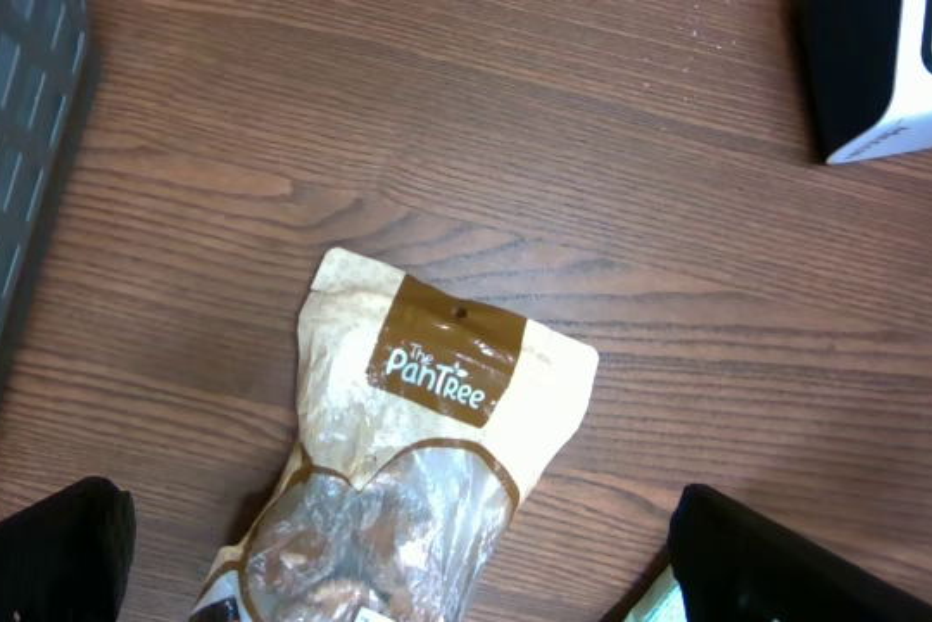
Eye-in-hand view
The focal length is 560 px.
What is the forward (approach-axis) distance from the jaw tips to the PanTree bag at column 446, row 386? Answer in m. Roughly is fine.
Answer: 0.16 m
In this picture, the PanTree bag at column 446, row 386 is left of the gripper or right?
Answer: right
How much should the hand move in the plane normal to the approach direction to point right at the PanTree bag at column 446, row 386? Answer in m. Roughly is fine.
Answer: 0.03 m right, 0.08 m down
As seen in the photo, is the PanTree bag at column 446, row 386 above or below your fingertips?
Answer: above
